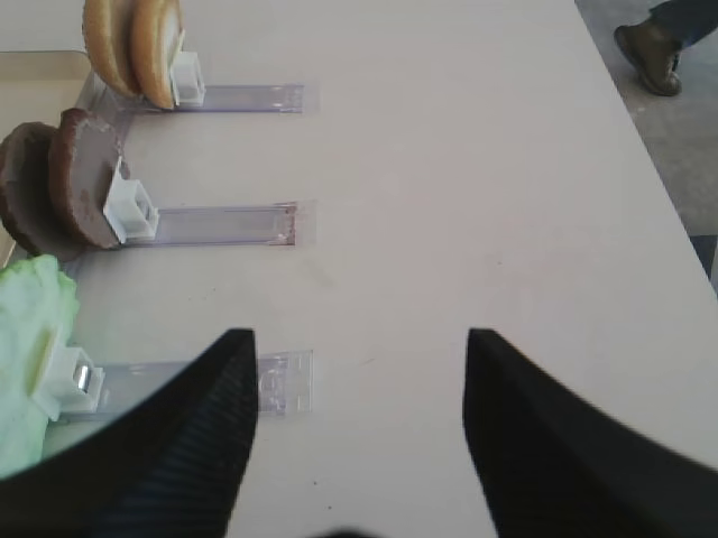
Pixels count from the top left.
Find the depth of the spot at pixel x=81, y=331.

I'd estimate 35.2 centimetres.

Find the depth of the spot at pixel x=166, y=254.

I'd estimate 39.0 centimetres.

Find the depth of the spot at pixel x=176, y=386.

I'd estimate 9.1 centimetres.

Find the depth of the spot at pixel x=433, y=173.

I'd estimate 44.5 centimetres.

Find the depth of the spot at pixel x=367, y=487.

I'd estimate 29.8 centimetres.

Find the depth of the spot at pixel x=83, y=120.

I'd estimate 34.0 centimetres.

